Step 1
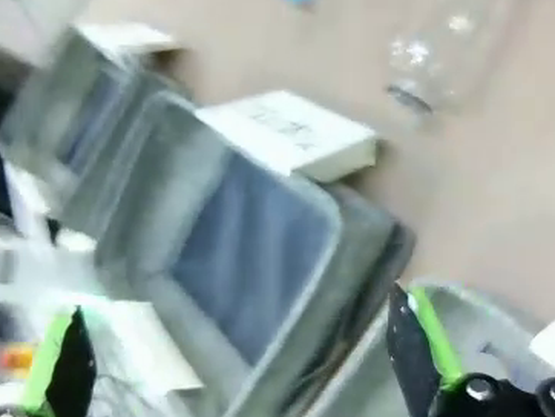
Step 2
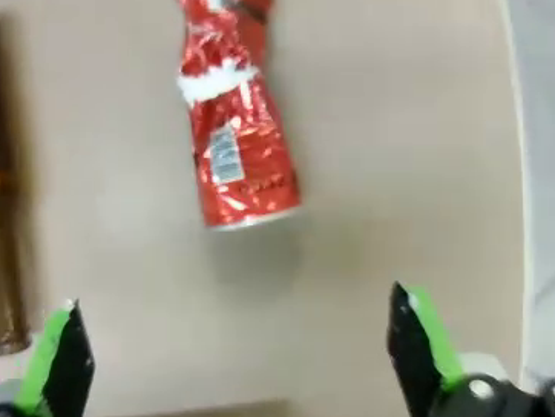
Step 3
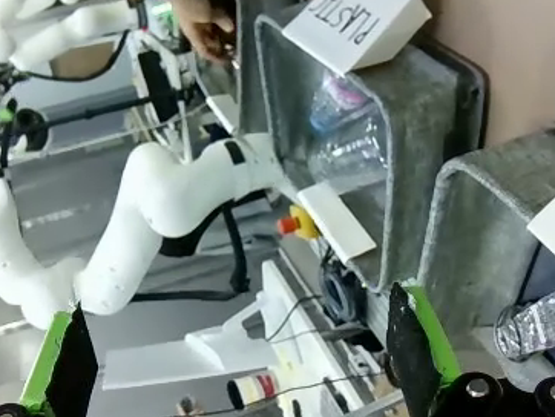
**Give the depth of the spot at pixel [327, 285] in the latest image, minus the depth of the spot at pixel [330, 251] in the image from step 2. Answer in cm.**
91.3 cm

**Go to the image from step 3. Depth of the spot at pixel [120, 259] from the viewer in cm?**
About 101.2 cm

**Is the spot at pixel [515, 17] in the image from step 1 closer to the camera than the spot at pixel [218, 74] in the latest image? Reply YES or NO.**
YES

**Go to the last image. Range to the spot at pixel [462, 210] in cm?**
About 41.2 cm

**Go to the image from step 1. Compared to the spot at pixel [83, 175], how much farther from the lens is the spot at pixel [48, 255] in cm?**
About 9.4 cm

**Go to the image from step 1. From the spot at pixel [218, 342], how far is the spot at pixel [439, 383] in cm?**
About 46.3 cm

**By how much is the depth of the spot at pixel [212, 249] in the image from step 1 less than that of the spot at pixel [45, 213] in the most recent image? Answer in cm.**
390.0 cm

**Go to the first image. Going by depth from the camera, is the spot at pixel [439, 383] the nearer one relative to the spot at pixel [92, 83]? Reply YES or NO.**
YES

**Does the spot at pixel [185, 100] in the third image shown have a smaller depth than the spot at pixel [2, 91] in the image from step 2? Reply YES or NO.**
NO

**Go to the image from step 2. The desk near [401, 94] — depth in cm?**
About 30.3 cm

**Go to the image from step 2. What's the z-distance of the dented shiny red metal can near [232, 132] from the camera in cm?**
About 25.6 cm

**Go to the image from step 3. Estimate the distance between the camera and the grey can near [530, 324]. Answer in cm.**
About 40.3 cm

